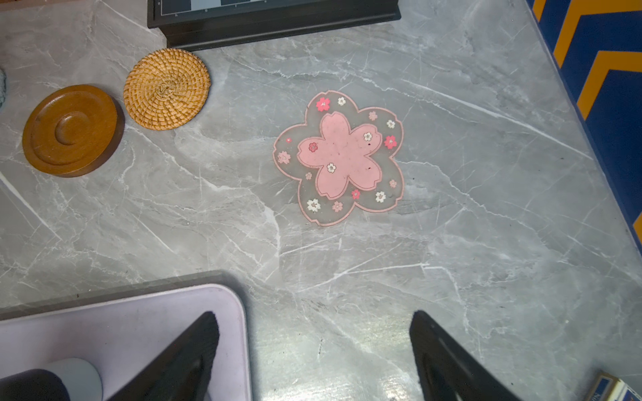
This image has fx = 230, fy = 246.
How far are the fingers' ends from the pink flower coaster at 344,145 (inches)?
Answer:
8.0 inches
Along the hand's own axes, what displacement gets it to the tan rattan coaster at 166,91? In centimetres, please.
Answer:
18.0 centimetres to the left, then 6.8 centimetres up, then 24.5 centimetres forward
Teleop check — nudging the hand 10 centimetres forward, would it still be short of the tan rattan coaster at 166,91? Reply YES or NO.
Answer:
YES
